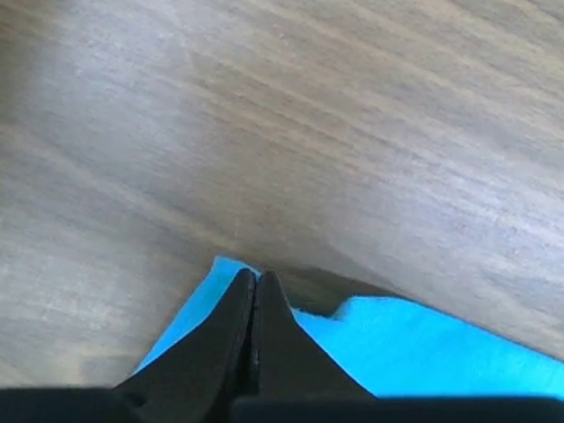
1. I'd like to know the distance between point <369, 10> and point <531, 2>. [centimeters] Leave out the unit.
4.8
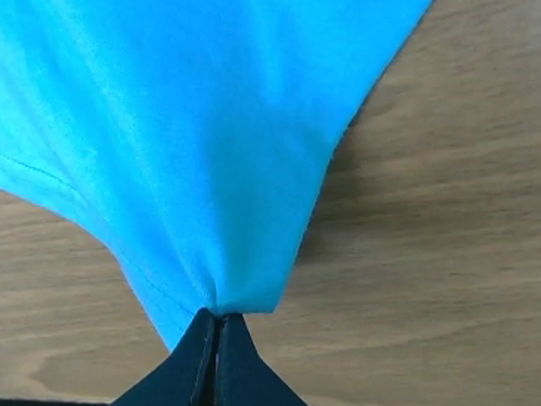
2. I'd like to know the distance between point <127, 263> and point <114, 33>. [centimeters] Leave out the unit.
7.6
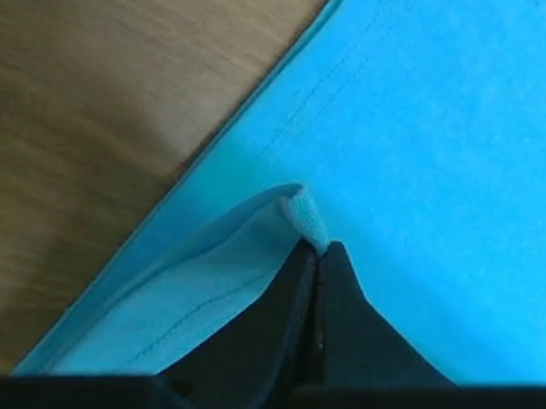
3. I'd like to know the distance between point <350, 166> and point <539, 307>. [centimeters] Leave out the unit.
10.1
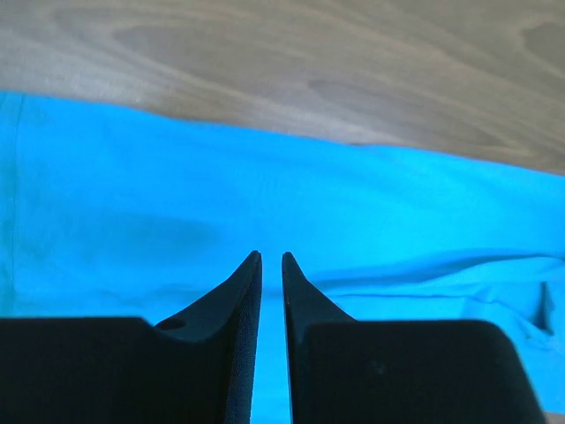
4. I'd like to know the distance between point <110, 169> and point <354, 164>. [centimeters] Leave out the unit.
13.2
